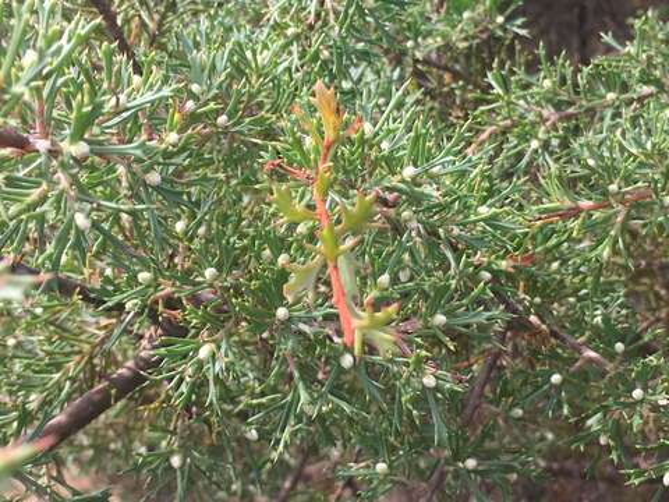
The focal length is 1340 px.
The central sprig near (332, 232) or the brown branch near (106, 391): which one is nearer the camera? The central sprig.
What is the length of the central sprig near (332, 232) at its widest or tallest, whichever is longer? About 9.1 cm.
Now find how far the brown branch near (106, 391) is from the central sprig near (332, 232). About 26.9 cm.
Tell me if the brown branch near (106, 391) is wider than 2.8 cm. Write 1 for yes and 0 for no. 0
